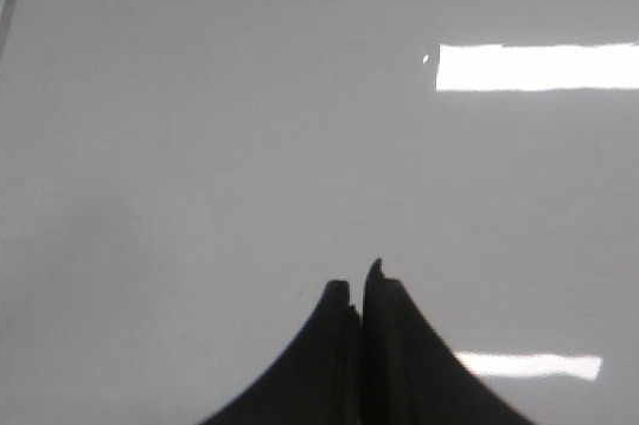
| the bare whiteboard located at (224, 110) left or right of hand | Left |
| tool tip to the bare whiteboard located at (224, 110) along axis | 401 mm |
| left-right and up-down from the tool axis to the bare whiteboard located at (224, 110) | 117 mm left and 39 mm down |
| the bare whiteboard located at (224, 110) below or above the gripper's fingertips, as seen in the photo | Above |
